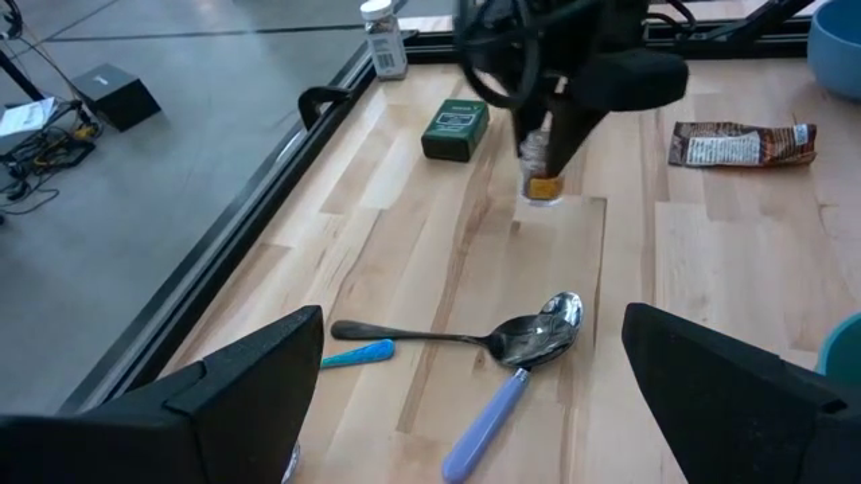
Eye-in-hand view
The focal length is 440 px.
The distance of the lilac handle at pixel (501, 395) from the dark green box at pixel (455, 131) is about 31 centimetres.
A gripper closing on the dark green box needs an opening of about 6 centimetres.
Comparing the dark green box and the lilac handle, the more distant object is the dark green box.
